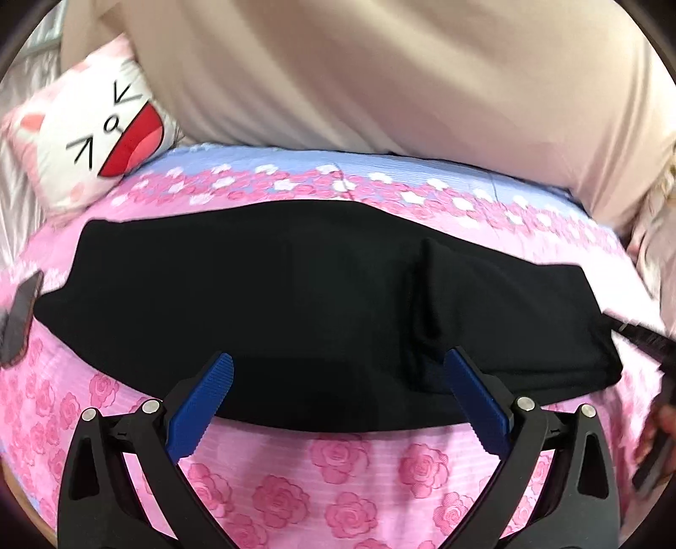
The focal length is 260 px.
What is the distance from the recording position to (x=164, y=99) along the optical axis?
36.8 centimetres

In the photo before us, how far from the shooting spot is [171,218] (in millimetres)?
267

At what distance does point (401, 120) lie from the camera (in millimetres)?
370

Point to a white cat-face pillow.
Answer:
(101, 135)

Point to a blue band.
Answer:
(380, 165)

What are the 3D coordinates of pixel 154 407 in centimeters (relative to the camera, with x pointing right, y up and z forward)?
(-6.0, -4.3, 6.1)

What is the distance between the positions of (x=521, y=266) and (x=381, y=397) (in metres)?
0.221

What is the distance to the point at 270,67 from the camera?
31.7cm

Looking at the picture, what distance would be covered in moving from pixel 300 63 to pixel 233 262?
336 mm

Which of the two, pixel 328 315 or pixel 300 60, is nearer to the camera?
pixel 328 315

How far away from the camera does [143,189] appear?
35.9 cm

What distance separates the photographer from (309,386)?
0.161m

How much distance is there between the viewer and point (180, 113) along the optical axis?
0.405 metres

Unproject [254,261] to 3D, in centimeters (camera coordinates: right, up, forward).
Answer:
(-7.5, 1.2, 22.9)

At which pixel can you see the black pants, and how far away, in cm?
[295,304], 20.3 cm

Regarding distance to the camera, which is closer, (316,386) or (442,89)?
(316,386)

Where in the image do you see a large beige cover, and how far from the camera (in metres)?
(380,76), 0.297 metres

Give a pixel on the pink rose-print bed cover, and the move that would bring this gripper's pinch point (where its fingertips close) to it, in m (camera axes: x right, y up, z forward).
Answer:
(338,472), offset (0.001, -0.087, -0.005)

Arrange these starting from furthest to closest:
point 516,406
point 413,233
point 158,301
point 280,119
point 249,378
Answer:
1. point 280,119
2. point 413,233
3. point 158,301
4. point 249,378
5. point 516,406

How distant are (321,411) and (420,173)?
419 mm

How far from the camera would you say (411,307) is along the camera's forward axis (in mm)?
205

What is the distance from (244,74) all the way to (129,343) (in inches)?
17.19
